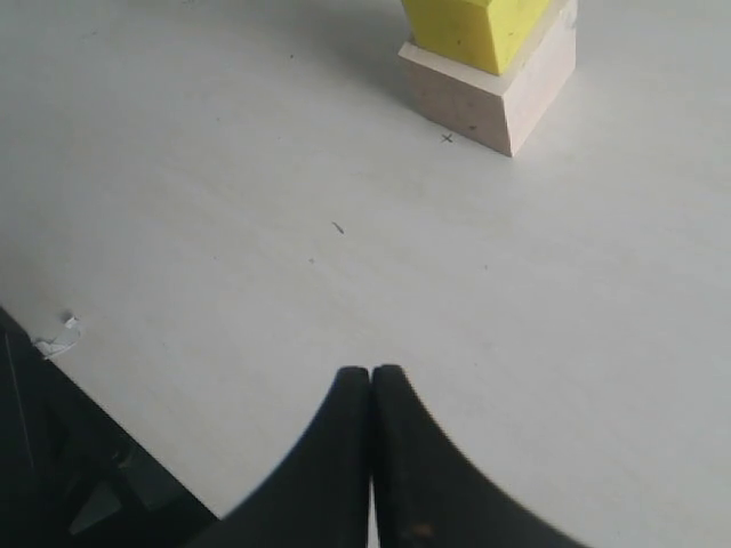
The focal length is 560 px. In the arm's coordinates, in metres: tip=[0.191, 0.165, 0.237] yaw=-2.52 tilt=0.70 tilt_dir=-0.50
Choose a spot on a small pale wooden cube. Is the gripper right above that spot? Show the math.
Small pale wooden cube: at (491, 109)
Going straight down, the gripper lands at: (498, 409)
Gap right in the picture: about 0.010 m
Gap up in the picture: about 0.184 m
Picture right, in the arm's axes = (cos(yaw), sin(yaw)) = (cos(-2.52), sin(-2.52)) = (-0.813, -0.582)
Picture up, in the arm's axes = (-sin(yaw), cos(yaw)) = (0.582, -0.813)
Move = gap right * picture right + gap up * picture up = 0.010 * (-0.813, -0.582) + 0.184 * (0.582, -0.813) = (0.099, -0.155) m
Target = tip + move = (0.191, 0.165) + (0.099, -0.155) = (0.290, 0.010) m
Distance to move = sqrt(0.099^2 + (-0.155)^2) = 0.184 m
Lined up (within 0.02 m)? 0.184 >= 0.02, so no
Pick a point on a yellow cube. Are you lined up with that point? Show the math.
Yellow cube: at (478, 33)
Going straight down, the gripper lands at: (498, 409)
Gap right in the picture: about 0.009 m, after correcting for the viewing angle (in raw pixels, the point is left of the landing spot)
Gap up in the picture: about 0.200 m
Picture right, in the arm's axes = (cos(yaw), sin(yaw)) = (cos(-2.52), sin(-2.52)) = (-0.813, -0.582)
Picture up, in the arm's axes = (-sin(yaw), cos(yaw)) = (0.582, -0.813)
Move = gap right * picture right + gap up * picture up = 0.009 * (-0.813, -0.582) + 0.200 * (0.582, -0.813) = (0.109, -0.168) m
Target = tip + move = (0.191, 0.165) + (0.109, -0.168) = (0.300, -0.003) m
Distance to move = sqrt(0.109^2 + (-0.168)^2) = 0.200 m
Lined up (within 0.02 m)? 0.200 >= 0.02, so no
